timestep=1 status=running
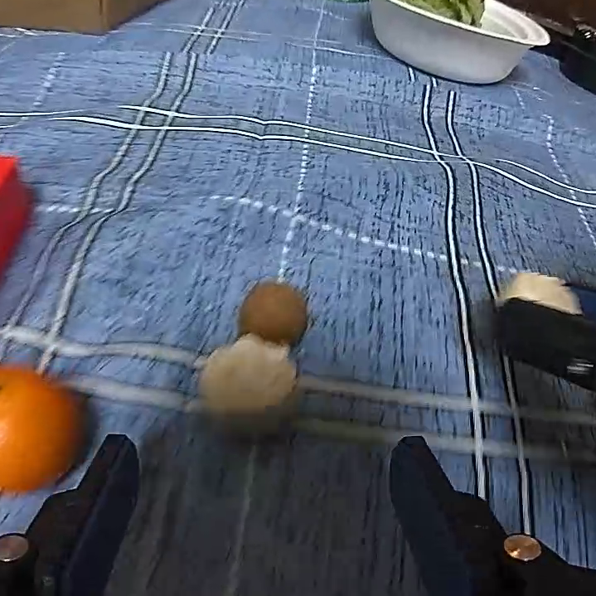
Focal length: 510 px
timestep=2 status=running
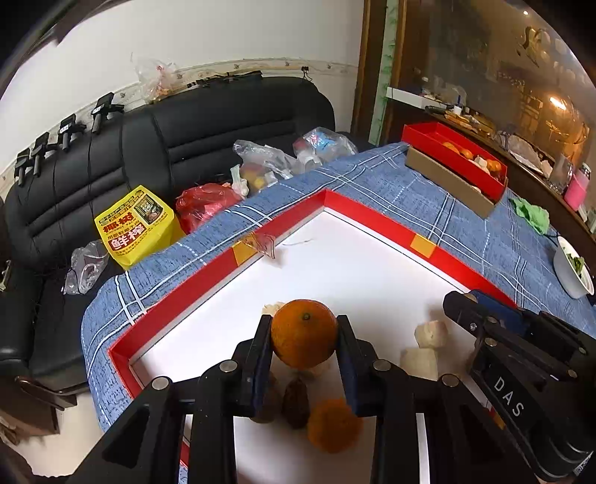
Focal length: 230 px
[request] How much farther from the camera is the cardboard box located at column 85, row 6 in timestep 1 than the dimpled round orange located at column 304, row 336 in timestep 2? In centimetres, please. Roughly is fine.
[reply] 22 centimetres
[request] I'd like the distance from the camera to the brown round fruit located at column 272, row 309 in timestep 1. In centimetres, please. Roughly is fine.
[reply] about 15 centimetres
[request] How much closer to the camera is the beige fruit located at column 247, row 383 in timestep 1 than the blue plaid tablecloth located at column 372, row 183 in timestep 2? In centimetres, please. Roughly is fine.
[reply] 19 centimetres
